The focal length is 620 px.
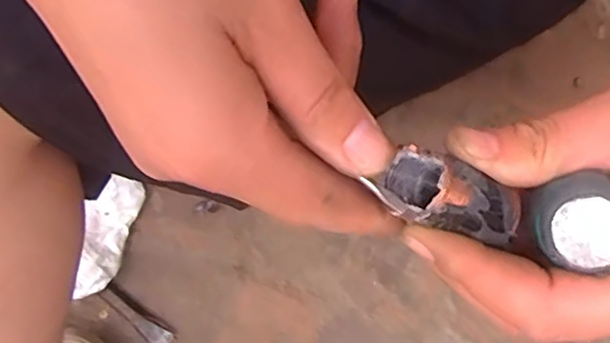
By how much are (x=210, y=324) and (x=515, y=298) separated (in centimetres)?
55.0

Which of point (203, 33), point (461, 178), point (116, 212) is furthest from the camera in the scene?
point (116, 212)

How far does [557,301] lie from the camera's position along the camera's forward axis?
16.8 cm

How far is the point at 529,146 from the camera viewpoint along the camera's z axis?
0.606 ft

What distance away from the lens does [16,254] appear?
0.33 m

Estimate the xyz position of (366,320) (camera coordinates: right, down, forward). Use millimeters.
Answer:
(70, 168, 704)

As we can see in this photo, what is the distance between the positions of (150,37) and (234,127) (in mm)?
30

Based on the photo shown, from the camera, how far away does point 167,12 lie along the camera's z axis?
149 millimetres

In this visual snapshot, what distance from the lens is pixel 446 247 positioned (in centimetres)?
18.3

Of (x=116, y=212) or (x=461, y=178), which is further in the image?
(x=116, y=212)

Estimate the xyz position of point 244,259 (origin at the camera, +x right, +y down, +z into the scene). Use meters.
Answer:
(-0.068, 0.100, 0.705)

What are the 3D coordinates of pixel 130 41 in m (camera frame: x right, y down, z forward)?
(-0.041, -0.031, 0.148)

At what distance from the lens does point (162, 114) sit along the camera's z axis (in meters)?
0.15

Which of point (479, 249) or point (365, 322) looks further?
point (365, 322)

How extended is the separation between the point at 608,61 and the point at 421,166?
0.66 meters

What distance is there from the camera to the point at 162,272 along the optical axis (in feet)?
2.26

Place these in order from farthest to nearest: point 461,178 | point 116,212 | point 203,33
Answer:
point 116,212 → point 461,178 → point 203,33

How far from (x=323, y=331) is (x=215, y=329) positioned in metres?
0.12

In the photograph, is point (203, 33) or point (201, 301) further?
point (201, 301)

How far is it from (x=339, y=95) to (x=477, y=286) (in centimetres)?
6.7

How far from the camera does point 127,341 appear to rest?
669 millimetres

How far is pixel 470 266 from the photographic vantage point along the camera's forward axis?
179mm

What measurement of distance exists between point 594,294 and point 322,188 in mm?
79
